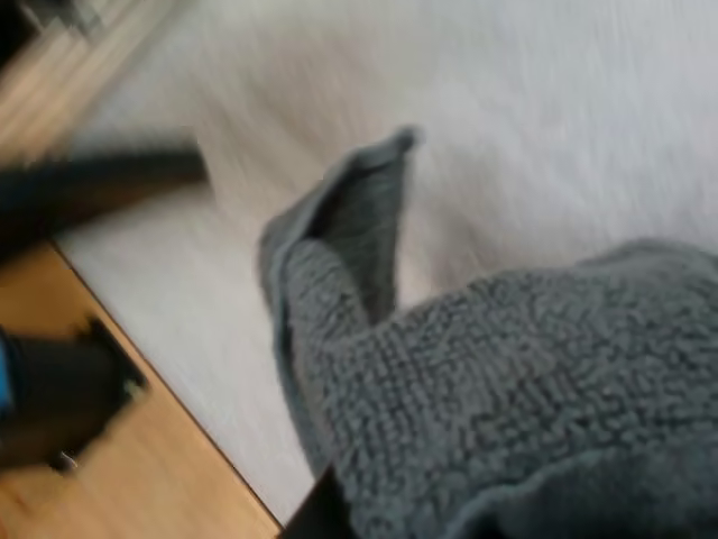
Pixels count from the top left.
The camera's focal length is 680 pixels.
Compared to the spot at 610,176, how much farther from the lens is the spot at 80,87, in centimetres?
12.8cm
I want the one farther from the camera, the spot at 79,29 or the spot at 184,490.
The spot at 79,29
I need to know: is the spot at 229,87 nearer the camera than the spot at 683,160 is? Write 1 for yes and 0 for no.
0
How far does the camera sit from the spot at 490,162, in centimetres?
40.8cm
Could you work out the distance between the spot at 229,87 and the spot at 184,490, in centimetres?
26.9cm
Give the 3D distance separating the spot at 80,87 and the spot at 683,160. Report lengths in centimetres.
41.7cm
